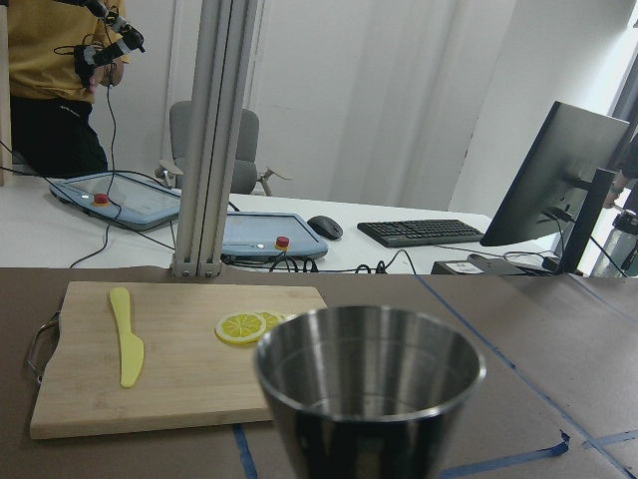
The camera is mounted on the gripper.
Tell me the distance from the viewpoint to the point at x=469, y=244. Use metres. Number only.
1.408
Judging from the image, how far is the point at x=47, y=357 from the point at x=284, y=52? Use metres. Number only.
2.299
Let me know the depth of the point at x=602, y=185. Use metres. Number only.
1.040
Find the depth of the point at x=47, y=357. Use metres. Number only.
0.461
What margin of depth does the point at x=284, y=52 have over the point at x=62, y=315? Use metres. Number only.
1.961
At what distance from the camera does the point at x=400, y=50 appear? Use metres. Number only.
2.718
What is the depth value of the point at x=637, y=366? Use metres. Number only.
0.715
